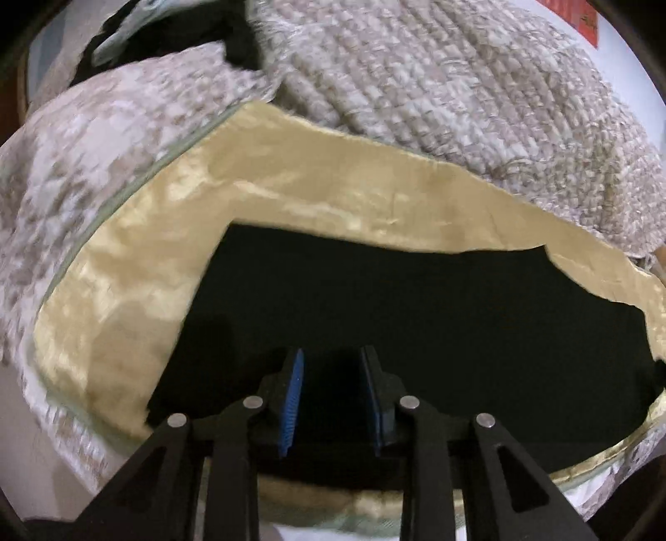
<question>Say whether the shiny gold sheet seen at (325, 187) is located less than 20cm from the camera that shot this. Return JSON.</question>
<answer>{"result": false}</answer>
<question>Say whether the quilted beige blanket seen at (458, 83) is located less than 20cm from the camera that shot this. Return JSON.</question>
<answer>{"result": false}</answer>
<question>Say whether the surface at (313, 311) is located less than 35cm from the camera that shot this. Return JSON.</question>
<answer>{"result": true}</answer>
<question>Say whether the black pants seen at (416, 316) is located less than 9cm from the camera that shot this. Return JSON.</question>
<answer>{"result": false}</answer>
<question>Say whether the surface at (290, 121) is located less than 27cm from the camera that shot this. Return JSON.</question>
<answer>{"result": false}</answer>
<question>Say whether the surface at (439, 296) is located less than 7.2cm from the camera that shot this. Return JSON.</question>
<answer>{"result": false}</answer>
